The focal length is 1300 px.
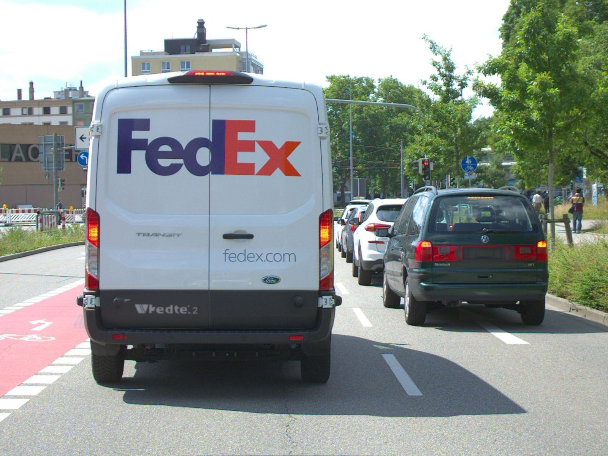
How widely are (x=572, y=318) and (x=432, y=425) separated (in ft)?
29.8

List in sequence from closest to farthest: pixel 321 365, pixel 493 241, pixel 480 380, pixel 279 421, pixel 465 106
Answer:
pixel 279 421 < pixel 321 365 < pixel 480 380 < pixel 493 241 < pixel 465 106

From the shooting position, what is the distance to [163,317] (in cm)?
973

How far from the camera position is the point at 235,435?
8616mm

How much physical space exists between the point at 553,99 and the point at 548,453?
15.8 m

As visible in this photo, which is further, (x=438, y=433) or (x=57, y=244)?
(x=57, y=244)

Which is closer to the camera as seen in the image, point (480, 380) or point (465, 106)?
point (480, 380)

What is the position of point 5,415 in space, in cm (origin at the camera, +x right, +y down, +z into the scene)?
(-215, 134, 933)

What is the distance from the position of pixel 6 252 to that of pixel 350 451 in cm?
2600

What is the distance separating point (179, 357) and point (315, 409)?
1.59 metres

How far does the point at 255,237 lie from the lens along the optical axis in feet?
32.3

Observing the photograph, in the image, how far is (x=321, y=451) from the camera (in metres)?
8.02

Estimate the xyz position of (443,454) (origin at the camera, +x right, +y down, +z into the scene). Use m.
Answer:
(0.86, 1.39, 8.06)

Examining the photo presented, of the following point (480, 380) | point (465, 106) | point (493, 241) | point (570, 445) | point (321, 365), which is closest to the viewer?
point (570, 445)

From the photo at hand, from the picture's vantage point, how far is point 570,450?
326 inches

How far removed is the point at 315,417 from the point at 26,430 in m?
2.09

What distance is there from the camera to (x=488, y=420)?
943 centimetres

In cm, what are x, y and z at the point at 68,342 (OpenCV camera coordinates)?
(-257, 125, 1423)

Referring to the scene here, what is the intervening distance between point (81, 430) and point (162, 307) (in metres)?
1.38

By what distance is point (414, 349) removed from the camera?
14.0m

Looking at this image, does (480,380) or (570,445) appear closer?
(570,445)

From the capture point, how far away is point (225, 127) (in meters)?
9.89

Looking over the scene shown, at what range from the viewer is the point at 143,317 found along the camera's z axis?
387 inches
